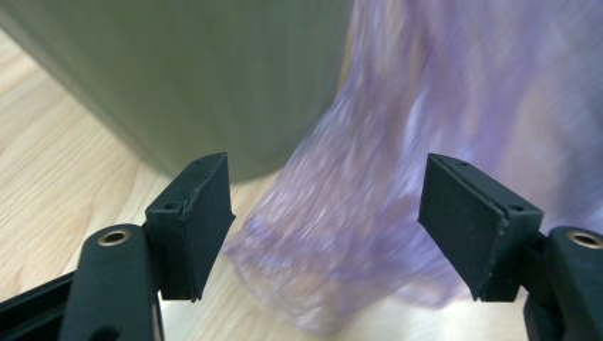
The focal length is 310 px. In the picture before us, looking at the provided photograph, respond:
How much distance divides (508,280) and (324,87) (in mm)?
138

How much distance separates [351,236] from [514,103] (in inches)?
6.63

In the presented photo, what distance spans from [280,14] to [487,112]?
0.184m

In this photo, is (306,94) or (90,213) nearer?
(306,94)

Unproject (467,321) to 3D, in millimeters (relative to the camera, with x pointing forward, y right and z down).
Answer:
(153, 83, 76)

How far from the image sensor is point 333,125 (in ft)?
0.725

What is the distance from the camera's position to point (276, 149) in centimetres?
18.6

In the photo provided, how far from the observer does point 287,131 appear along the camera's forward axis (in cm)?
18.1

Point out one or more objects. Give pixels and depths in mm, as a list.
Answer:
- bucket wall [198,70]: 120 mm

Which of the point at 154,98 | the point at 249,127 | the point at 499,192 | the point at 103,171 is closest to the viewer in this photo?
the point at 499,192

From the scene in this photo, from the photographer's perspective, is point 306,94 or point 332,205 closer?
point 306,94

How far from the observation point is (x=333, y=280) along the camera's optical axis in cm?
16.7

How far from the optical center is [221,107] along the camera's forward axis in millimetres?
140

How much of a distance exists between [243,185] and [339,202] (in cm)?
6.3

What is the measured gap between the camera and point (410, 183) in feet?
0.645

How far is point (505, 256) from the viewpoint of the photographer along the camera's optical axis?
0.238 feet

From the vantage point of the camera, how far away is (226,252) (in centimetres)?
17.8

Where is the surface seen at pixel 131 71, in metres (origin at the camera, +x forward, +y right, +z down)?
(0.118, -0.065, -0.038)
